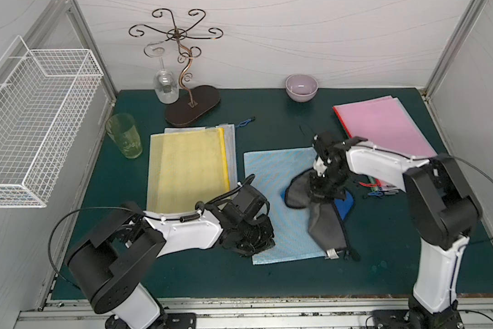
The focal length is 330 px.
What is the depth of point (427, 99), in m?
1.272
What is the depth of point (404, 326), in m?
0.749
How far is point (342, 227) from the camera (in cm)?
88.9
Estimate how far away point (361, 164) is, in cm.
70.2
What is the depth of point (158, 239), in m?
0.465
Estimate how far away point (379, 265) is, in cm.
84.7
